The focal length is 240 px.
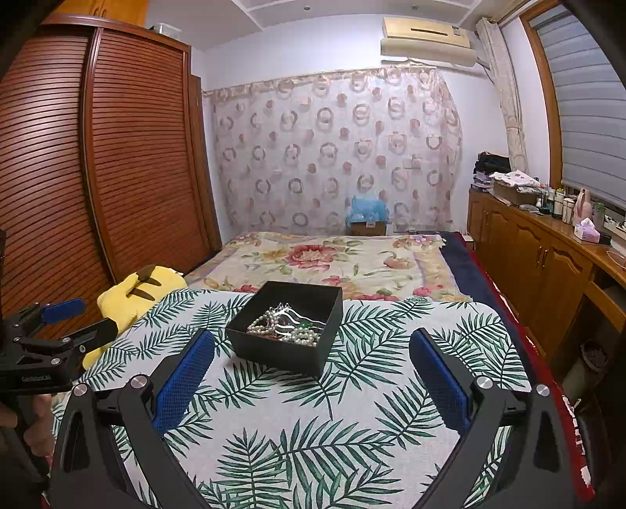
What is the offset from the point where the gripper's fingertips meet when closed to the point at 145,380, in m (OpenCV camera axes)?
(-0.059, 0.004, -0.067)

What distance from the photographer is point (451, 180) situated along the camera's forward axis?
1.797 m

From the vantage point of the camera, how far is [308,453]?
0.185m

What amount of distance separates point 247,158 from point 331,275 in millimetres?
1604

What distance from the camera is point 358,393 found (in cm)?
24.9

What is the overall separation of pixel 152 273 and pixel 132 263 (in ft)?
0.853

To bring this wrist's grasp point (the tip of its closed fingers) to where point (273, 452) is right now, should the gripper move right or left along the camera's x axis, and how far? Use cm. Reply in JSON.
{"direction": "left", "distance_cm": 3.9}

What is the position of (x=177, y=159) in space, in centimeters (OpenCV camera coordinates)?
(-73.9, -57.9, 109.0)

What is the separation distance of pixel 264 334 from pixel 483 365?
0.307 m

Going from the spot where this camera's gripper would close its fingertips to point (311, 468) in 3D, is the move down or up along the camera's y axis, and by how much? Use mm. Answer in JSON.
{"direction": "down", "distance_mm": 159}

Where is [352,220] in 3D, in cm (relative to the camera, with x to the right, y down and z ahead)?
(35.5, -37.7, 204.4)

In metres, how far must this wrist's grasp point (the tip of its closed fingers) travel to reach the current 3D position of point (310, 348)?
0.137

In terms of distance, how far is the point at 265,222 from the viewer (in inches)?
91.89

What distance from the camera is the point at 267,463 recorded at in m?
0.176

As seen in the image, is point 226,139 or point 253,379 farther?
point 226,139

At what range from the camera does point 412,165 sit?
1842 millimetres

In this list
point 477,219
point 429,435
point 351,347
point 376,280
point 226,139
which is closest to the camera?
point 429,435

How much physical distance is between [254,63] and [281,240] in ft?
5.990

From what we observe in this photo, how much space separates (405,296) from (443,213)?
1476 millimetres

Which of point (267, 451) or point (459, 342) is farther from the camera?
point (459, 342)

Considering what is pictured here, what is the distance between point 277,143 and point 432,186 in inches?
56.91

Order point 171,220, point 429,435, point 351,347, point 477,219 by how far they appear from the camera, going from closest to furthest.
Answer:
point 429,435, point 351,347, point 171,220, point 477,219

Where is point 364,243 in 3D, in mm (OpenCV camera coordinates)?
(311, -120, 1383)

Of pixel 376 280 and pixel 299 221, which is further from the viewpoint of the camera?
pixel 299 221

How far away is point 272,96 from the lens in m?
1.794

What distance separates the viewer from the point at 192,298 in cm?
47.0

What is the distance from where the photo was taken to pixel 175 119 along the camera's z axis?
100.4 centimetres
